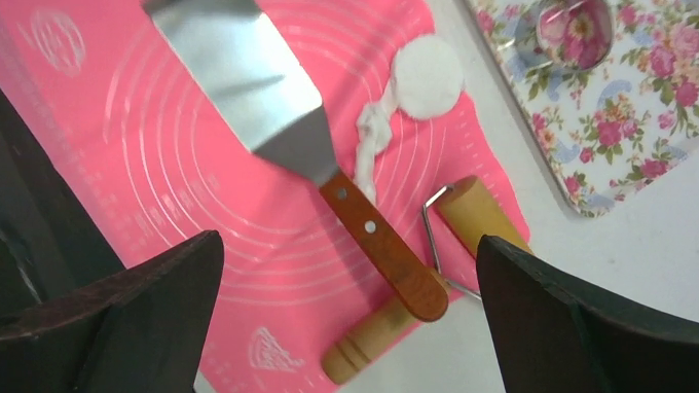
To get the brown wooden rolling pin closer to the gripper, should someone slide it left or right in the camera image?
Left

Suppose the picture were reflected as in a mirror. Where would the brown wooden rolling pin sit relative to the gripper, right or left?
Left

